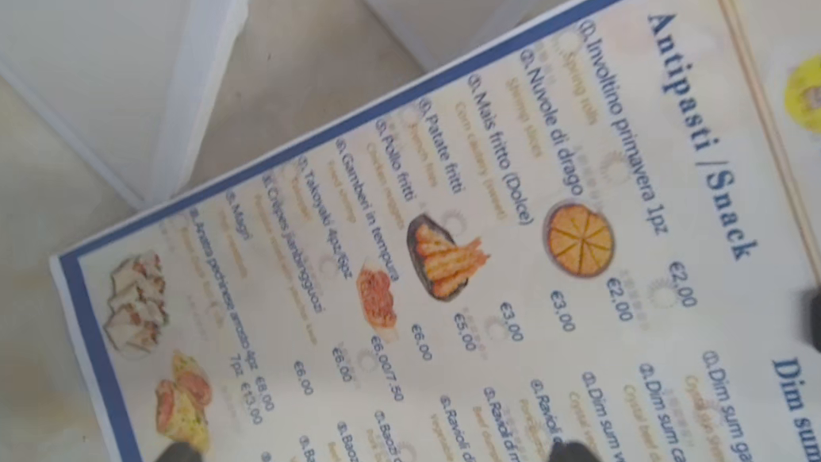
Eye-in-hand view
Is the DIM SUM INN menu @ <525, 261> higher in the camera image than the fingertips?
Yes.
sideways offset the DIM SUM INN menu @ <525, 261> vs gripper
Right 4.9 centimetres.
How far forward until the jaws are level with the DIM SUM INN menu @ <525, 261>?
Approx. 6.7 centimetres.
